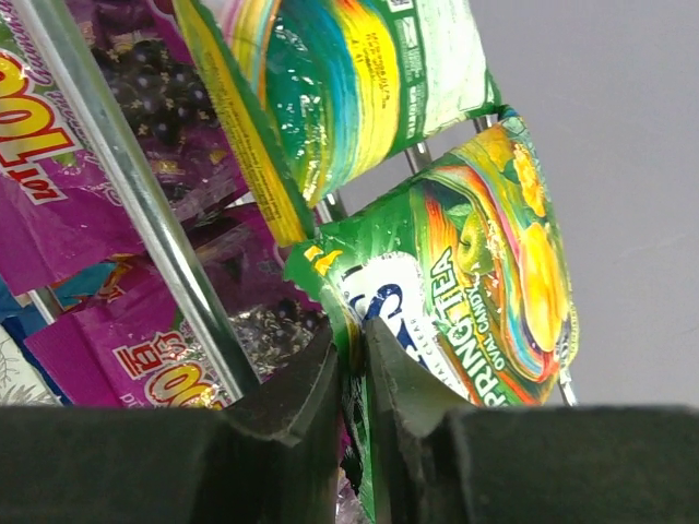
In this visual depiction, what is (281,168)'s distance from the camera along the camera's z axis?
0.114 metres

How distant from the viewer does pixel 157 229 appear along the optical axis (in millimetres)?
117

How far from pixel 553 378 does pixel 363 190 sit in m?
0.283

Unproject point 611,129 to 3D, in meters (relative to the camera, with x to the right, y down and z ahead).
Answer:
(0.173, -0.088, 0.308)

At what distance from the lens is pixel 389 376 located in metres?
0.094

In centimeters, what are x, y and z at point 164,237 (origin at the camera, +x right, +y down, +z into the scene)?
(-4.6, -0.6, 11.8)

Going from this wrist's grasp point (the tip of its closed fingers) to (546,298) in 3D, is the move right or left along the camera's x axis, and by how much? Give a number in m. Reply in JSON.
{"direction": "right", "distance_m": 0.078}

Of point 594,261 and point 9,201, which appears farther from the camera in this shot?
point 594,261

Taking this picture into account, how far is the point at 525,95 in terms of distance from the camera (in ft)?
1.090

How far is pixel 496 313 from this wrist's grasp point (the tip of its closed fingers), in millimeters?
57

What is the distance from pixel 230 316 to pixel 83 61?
158mm

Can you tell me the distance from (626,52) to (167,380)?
1.060 ft

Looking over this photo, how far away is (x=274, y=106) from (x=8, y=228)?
0.171 metres

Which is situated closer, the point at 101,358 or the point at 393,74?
the point at 393,74

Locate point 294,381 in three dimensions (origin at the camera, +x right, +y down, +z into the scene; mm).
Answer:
(-11, 23, 92)

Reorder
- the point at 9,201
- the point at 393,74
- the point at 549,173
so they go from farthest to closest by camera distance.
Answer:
the point at 549,173, the point at 9,201, the point at 393,74

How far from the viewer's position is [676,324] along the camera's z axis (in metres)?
0.331

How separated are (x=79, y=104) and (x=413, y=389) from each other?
0.097m

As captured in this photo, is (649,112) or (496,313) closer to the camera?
(496,313)

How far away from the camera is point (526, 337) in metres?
0.183

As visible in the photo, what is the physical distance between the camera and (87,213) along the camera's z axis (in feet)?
0.683

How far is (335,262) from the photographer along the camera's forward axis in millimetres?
129

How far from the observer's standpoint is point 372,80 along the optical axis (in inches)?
5.25

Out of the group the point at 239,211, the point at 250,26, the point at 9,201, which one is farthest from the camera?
the point at 239,211

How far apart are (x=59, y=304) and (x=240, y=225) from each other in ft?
0.329

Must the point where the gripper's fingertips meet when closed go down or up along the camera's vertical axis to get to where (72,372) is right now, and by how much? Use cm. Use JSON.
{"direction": "down", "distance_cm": 3.2}

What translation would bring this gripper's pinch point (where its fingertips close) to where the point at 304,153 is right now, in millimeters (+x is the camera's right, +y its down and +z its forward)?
(-13, -47, -30)
